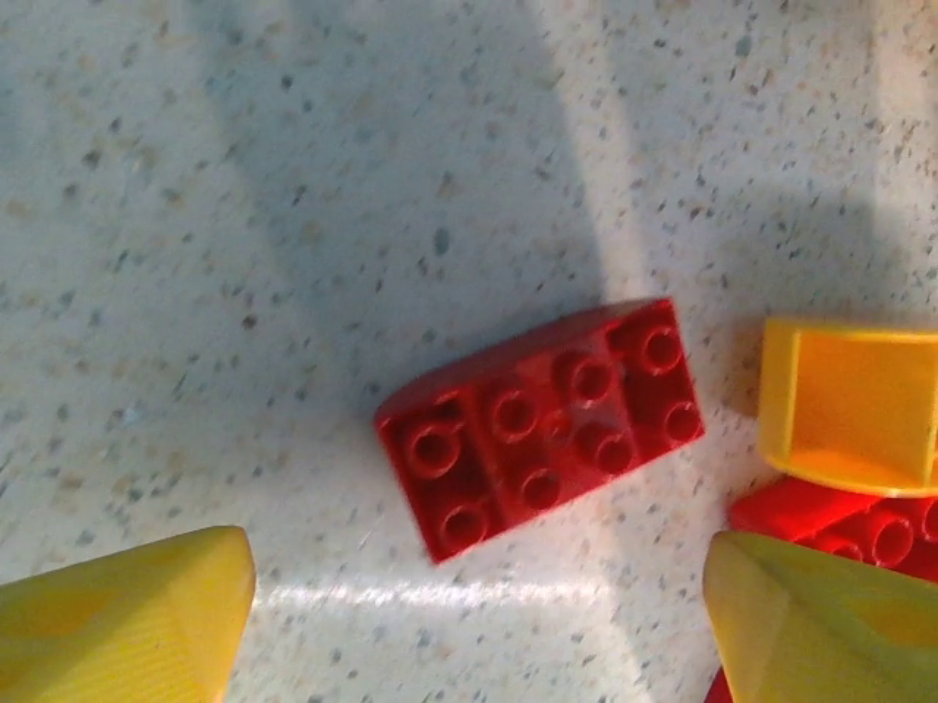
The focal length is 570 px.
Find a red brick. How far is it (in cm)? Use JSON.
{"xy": [540, 428], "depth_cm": 11.0}
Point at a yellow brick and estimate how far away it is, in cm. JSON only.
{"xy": [850, 403], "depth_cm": 12.1}
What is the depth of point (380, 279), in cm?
11.6
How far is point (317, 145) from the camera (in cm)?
10.9
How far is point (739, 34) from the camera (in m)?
0.130
